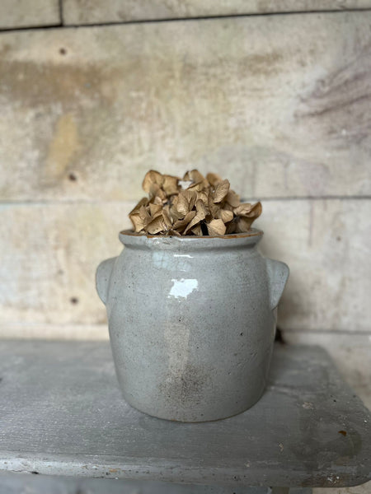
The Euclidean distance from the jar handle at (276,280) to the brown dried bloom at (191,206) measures 12.2 centimetres.
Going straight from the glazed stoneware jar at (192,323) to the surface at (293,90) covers 37.2 centimetres.
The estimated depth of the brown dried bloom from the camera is 56.4 centimetres.
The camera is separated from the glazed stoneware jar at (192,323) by 53.2 centimetres.
